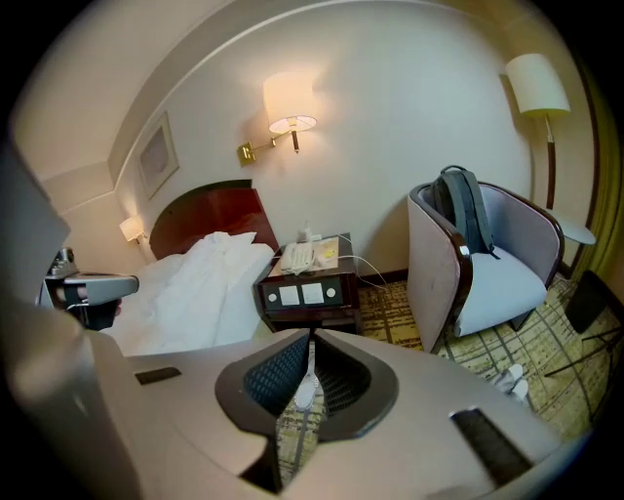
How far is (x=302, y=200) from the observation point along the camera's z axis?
921 millimetres

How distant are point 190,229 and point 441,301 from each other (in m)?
1.839

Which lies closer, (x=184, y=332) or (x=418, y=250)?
(x=184, y=332)

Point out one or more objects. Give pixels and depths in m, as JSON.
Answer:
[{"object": "slipper", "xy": [303, 391], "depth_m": 0.571}]

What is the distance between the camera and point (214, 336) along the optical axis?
456 millimetres

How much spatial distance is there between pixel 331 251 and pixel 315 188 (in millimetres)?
411

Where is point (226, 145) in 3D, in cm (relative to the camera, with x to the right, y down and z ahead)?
(-58.7, -75.1, 80.1)

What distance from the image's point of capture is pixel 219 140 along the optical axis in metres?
0.782

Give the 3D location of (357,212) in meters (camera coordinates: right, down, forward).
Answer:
(0.292, -0.270, 0.900)

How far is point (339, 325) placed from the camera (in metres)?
0.807

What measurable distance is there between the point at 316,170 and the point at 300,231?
1.383ft

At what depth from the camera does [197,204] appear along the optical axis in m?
1.035

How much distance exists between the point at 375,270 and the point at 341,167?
77.9 cm

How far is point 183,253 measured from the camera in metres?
1.353

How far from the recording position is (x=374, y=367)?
5.2 cm

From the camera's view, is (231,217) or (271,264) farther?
(231,217)

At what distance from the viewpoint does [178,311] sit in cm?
42.5
